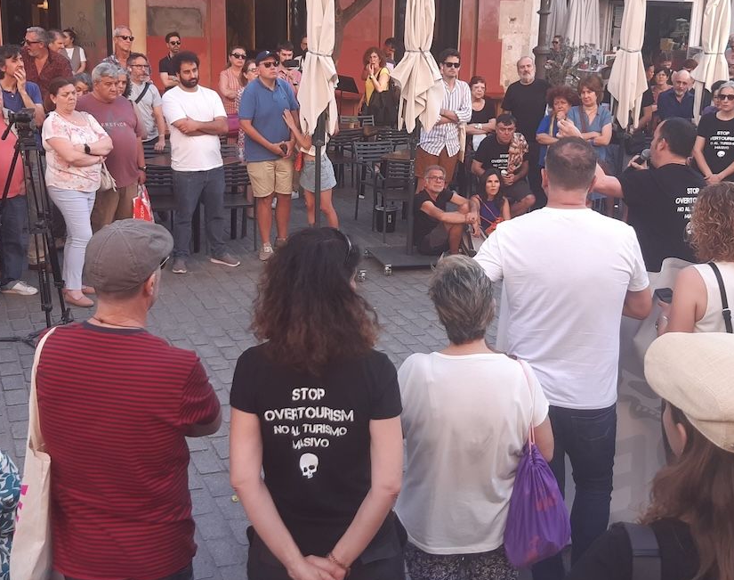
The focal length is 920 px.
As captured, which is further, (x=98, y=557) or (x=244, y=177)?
(x=244, y=177)

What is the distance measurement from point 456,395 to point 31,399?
1.28 m

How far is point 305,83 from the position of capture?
27.5ft

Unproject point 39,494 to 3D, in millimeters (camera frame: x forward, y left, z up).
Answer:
(2645, 942, -589)

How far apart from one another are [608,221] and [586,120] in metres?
6.34

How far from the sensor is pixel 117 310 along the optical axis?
8.85ft

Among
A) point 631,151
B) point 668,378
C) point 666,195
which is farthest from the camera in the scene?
point 631,151

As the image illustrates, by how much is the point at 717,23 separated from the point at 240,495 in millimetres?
11655

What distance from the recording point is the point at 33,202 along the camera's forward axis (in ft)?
25.7

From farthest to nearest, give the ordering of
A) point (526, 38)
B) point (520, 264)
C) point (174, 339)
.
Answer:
point (526, 38), point (174, 339), point (520, 264)

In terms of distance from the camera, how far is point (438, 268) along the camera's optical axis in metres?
3.11

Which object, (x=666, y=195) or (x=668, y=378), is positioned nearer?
(x=668, y=378)

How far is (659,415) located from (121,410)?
252 cm

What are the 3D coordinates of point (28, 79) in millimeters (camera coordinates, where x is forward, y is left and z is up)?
(9994, 3692, 2293)

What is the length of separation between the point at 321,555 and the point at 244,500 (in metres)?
0.27

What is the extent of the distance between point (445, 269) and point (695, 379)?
1286 millimetres

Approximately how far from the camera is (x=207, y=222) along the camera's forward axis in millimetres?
8740

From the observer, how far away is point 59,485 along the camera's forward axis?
269 centimetres

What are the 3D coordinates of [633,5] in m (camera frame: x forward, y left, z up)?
(11.04, -3.19, 3.41)

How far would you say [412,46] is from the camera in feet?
28.9

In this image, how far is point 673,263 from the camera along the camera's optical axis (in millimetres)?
4449

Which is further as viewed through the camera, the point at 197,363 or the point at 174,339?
the point at 174,339

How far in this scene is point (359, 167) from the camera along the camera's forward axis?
12.4 meters
